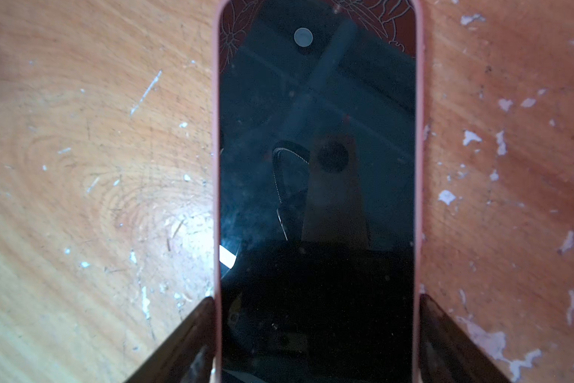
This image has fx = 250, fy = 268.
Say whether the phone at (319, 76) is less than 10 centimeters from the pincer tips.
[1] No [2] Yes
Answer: [2]
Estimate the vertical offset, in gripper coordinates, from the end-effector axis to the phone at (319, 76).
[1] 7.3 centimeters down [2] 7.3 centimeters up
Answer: [2]
